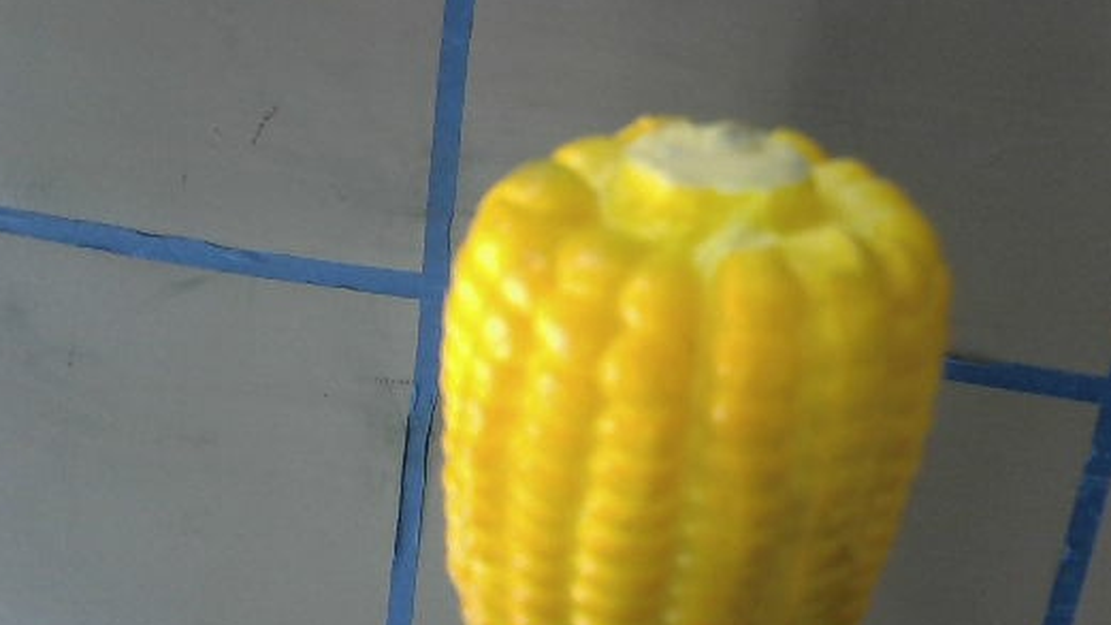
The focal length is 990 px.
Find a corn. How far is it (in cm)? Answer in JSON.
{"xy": [700, 310], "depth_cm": 8.8}
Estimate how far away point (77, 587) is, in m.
0.418
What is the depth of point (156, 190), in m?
0.375
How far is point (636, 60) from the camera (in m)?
0.338
